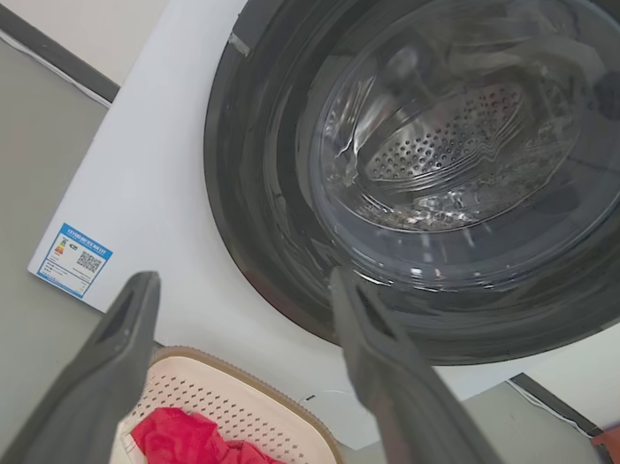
Can you estimate how wide the blue-edged label actually is (inches)? Just the number.
2.5
Could you estimate how far the basket is from the camera (inches)? Just the number.
20.8
Let me know the depth of the blue-edged label. Answer in inches. Just the number.
20.5
How far is the blue-edged label at column 78, row 256 from the basket at column 195, row 384 (inches)? Just the number.
8.3
